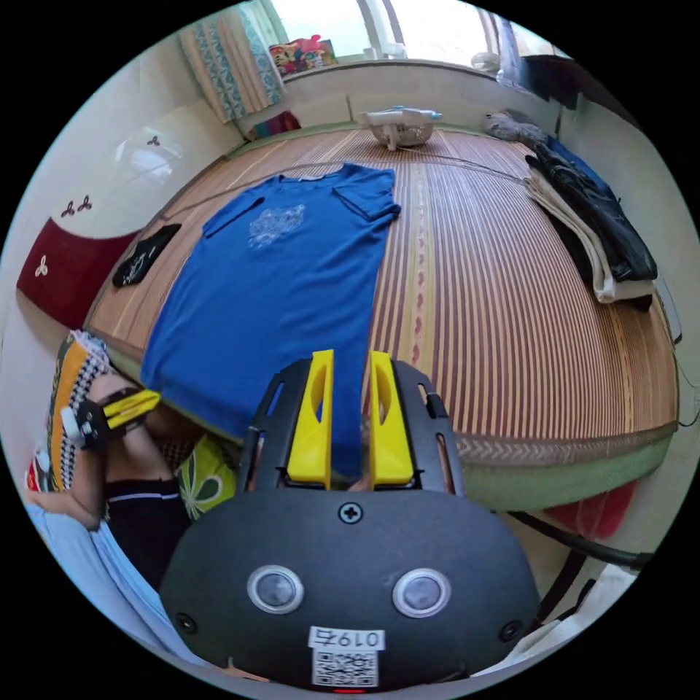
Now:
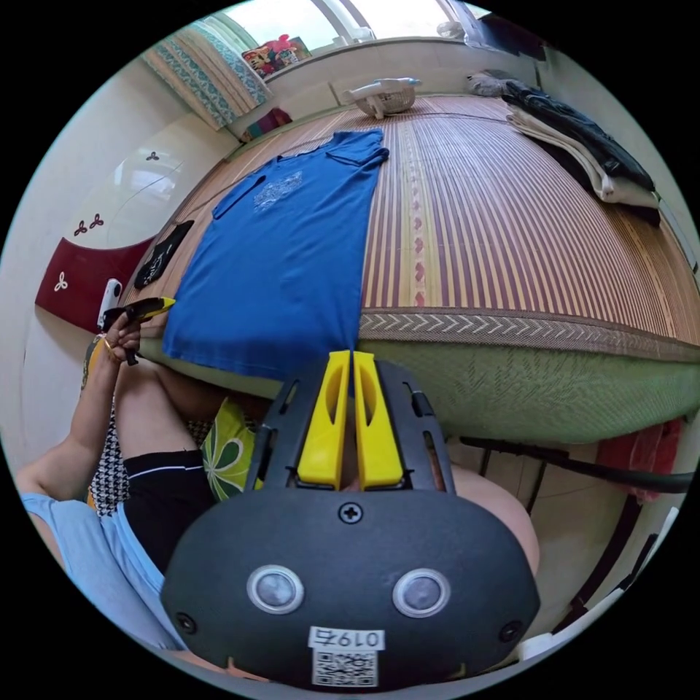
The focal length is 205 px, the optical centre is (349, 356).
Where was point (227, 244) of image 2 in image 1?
[216, 277]
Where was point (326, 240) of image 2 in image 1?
[326, 316]
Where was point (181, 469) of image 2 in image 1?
[158, 498]
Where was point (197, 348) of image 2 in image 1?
[180, 390]
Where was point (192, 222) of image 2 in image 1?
[179, 226]
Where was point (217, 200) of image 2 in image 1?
[210, 210]
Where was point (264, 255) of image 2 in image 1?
[257, 310]
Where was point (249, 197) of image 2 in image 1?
[244, 222]
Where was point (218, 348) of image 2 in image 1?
[205, 401]
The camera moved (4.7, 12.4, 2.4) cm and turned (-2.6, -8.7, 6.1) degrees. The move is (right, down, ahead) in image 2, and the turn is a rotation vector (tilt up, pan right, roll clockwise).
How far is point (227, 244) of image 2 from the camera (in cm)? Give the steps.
Match in image 1: (216, 277)
Lens distortion: too large to triangulate
Estimated depth ~ 48.3 cm
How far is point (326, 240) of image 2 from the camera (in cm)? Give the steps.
Match in image 1: (326, 316)
Lens distortion: too large to triangulate
Estimated depth ~ 33.5 cm
